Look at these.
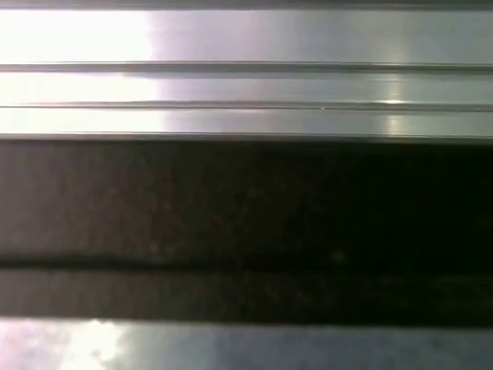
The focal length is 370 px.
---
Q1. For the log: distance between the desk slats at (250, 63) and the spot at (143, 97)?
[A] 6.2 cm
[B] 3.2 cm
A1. [A] 6.2 cm

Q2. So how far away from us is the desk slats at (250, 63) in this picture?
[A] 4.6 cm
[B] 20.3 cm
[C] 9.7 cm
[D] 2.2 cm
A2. [B] 20.3 cm

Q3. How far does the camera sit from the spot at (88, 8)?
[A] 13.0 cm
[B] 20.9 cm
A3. [B] 20.9 cm

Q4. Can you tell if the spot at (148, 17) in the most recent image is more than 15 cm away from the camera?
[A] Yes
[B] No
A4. [A] Yes

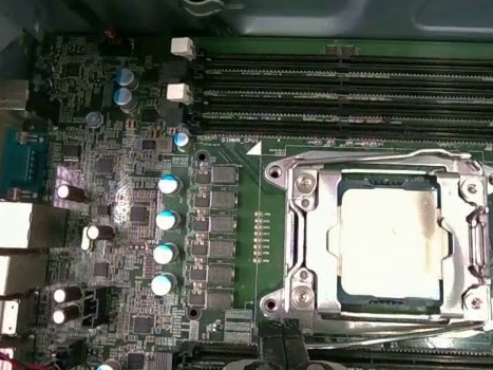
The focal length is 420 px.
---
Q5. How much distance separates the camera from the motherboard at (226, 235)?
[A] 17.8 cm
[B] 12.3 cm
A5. [A] 17.8 cm

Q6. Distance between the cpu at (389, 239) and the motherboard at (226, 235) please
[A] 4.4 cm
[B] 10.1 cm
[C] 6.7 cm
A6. [C] 6.7 cm

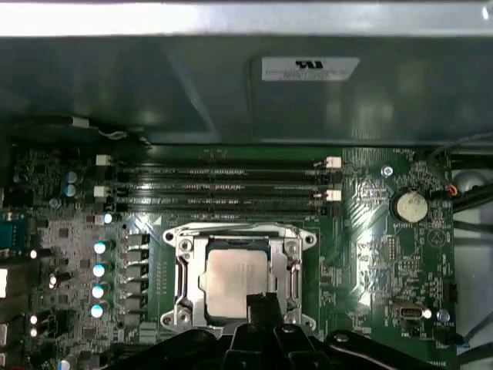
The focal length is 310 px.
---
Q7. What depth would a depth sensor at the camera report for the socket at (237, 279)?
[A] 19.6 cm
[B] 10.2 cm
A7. [A] 19.6 cm

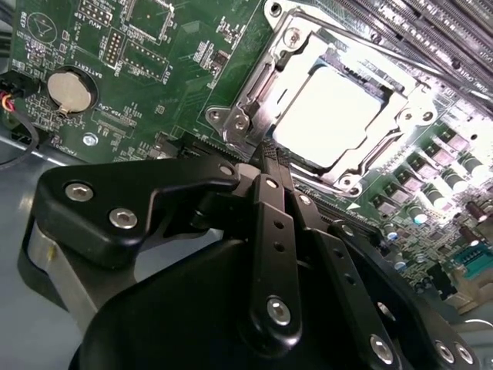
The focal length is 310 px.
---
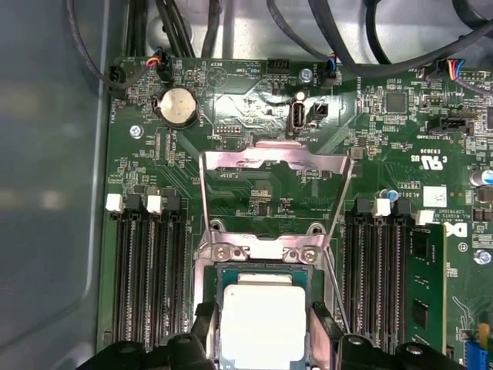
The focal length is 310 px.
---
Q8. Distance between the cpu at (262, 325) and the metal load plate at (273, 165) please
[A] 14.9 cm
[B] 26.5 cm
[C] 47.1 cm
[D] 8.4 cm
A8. [D] 8.4 cm

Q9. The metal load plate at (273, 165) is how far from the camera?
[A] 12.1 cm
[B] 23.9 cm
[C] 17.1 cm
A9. [C] 17.1 cm

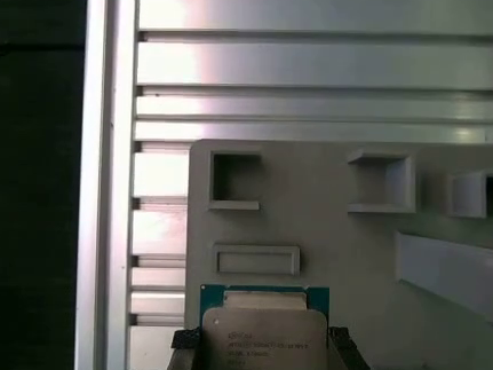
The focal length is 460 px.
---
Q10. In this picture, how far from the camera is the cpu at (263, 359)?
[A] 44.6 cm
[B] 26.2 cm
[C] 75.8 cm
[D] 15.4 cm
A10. [D] 15.4 cm

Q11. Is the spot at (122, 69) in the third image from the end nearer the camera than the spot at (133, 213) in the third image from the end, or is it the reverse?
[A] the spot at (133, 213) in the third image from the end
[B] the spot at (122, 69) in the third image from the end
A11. [A] the spot at (133, 213) in the third image from the end

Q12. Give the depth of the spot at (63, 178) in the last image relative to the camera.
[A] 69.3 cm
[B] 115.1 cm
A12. [B] 115.1 cm

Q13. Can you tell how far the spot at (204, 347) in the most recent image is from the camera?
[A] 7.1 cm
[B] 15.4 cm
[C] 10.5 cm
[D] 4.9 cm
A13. [B] 15.4 cm

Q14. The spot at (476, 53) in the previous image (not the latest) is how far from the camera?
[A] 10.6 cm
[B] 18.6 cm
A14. [B] 18.6 cm

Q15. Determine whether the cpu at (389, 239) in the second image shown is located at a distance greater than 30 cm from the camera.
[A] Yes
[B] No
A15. [B] No

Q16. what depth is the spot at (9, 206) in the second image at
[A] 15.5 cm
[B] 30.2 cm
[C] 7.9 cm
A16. [A] 15.5 cm

